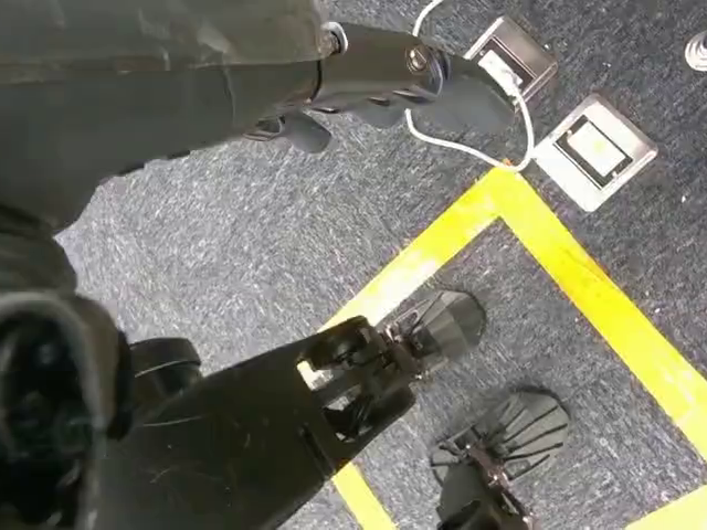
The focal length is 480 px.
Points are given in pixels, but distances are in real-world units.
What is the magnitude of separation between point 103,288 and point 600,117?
117.5cm

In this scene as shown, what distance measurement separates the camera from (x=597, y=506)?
27.78 inches

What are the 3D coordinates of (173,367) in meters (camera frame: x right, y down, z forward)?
(-0.114, 0.066, 0.316)

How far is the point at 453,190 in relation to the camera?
30.33 inches

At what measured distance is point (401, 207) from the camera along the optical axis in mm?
819

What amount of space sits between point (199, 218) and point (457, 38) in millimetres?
641

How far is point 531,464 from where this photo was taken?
2.421 feet

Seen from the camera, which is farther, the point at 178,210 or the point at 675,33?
the point at 178,210

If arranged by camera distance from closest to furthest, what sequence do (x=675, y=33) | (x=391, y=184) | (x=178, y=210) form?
1. (x=675, y=33)
2. (x=391, y=184)
3. (x=178, y=210)

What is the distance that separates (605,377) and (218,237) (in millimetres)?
788

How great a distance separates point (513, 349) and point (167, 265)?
2.593 feet

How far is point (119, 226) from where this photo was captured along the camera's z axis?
3.920 feet

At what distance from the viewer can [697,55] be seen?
1.887 ft

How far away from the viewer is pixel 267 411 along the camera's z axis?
0.31 m

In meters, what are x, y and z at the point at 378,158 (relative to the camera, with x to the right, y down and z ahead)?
(0.045, -0.186, 0.833)

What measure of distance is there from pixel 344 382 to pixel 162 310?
0.91 meters

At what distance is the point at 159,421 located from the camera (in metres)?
0.28

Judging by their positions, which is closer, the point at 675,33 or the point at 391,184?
the point at 675,33

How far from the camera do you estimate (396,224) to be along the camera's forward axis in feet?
2.71

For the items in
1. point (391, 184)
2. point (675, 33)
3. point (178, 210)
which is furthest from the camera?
point (178, 210)

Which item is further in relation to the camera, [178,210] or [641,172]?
[178,210]

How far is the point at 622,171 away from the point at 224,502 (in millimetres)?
644

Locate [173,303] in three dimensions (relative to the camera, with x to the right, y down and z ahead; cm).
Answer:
(-40.5, 8.7, 112.5)
